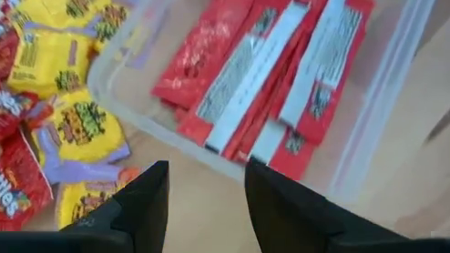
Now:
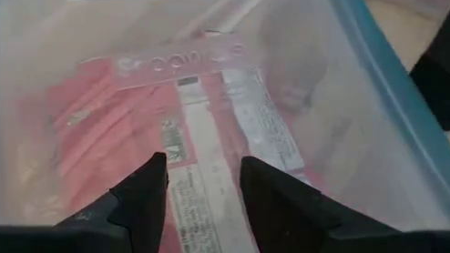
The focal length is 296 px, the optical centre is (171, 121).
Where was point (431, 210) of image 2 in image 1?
[356, 89]
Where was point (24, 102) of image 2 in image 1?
[146, 38]
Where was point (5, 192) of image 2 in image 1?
[137, 72]
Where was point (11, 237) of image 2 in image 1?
on the gripper
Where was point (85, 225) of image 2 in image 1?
on the gripper
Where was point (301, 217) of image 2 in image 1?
on the gripper
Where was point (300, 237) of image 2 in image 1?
on the gripper
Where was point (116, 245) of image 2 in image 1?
on the gripper
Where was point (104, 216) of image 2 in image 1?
on the gripper
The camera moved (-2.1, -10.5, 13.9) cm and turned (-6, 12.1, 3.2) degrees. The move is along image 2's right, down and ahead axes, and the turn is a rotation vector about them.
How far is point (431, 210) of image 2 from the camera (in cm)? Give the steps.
In image 1: (356, 89)
Lens distortion: small
Without the rotation = (356, 89) rotated by (6, -12.1, -3.2) degrees = (278, 54)
Shift in y = 54 - 210 = -156 px
Pixels from centre = 54 - 121 = -67 px
Depth = (focal length * move down - pixels from centre * move ahead) / shift = (296 * (-10.5) - (-67) * 13.9) / (-156) = (-3108 - (-931.3)) / (-156) = -2176.7 / (-156) = 14.0 cm
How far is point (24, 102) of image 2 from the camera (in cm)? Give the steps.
In image 1: (146, 38)
Lens distortion: small
Without the rotation = (146, 38) rotated by (6, -12.1, -3.2) degrees = (73, 2)
Shift in y = 2 - 102 = -100 px
Pixels from centre = 2 - 121 = -119 px
Depth = (focal length * move down - pixels from centre * move ahead) / shift = (296 * (-10.5) - (-119) * 13.9) / (-100) = (-3108 - (-1654.1)) / (-100) = -1453.9 / (-100) = 14.5 cm
